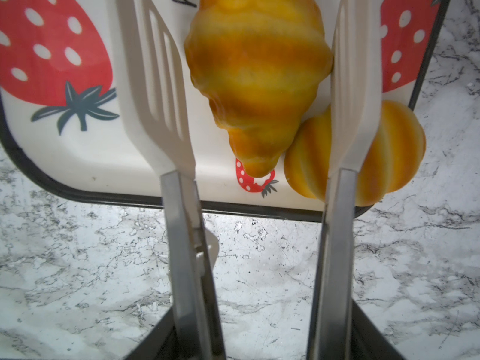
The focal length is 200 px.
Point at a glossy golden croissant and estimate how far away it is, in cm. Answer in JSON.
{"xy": [259, 54], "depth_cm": 9.3}
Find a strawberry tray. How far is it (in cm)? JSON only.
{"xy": [52, 86], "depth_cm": 12.7}
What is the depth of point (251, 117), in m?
0.110
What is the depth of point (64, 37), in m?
0.121
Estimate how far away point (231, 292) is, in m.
0.199
